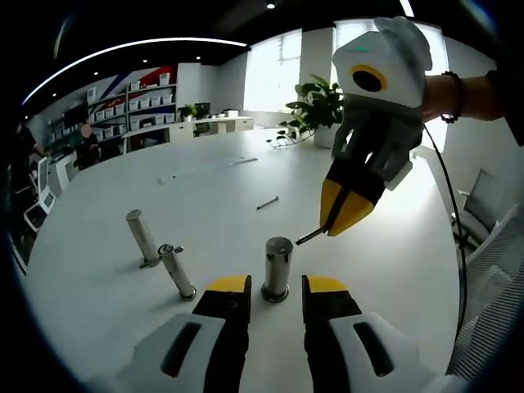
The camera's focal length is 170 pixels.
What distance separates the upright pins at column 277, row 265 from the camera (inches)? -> About 4.7 in.
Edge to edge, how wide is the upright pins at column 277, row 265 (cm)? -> About 1.8 cm.
